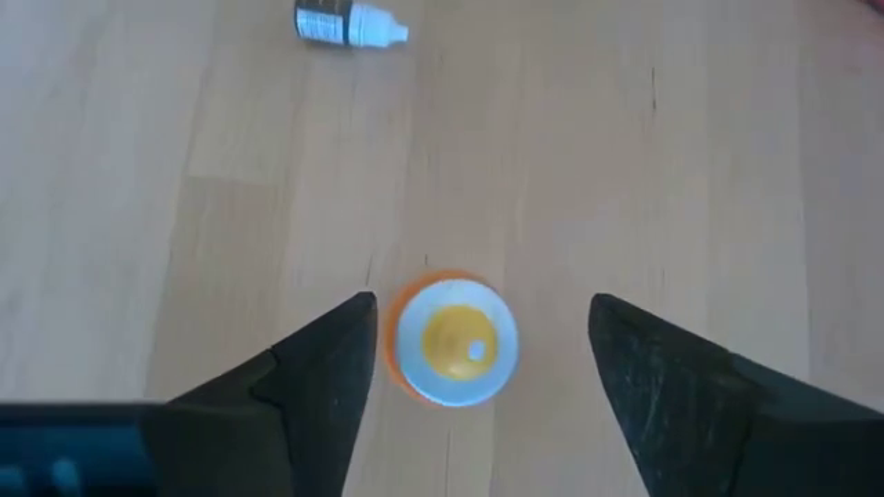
planar fingertip move to the small bottle (cm; use signs: + is right and down): (-5, -8)
depth to the small bottle (cm): 19
